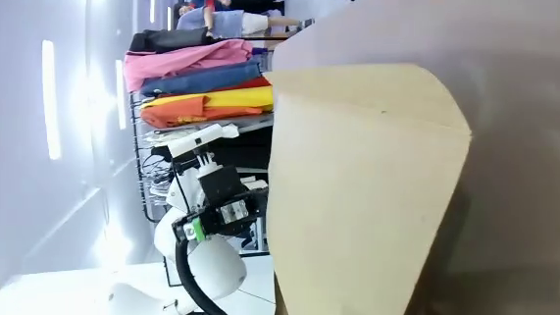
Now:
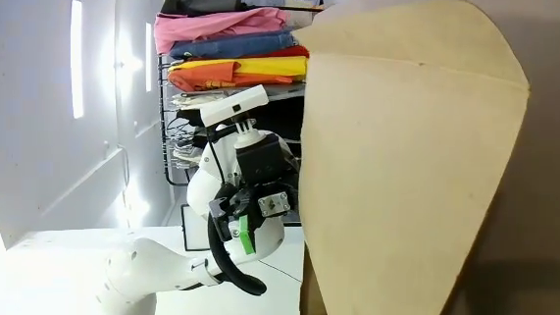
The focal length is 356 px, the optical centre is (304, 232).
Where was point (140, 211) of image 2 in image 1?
[123, 249]
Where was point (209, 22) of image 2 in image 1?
[177, 57]
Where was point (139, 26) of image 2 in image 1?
[110, 64]
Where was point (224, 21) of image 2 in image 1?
[191, 55]
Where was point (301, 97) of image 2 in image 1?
[270, 128]
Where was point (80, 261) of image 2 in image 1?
[67, 302]
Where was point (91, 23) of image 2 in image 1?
[63, 62]
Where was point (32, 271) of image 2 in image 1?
[20, 314]
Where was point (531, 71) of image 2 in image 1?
[457, 95]
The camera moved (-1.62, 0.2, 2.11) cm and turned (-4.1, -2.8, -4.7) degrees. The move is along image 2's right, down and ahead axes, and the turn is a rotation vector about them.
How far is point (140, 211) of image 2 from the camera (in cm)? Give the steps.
Match in image 1: (123, 249)
Lens distortion: too large to triangulate
Estimated depth ~ 449.0 cm
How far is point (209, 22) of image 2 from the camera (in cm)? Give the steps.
Match in image 1: (177, 57)
Lens distortion: too large to triangulate
Estimated depth ~ 150.6 cm
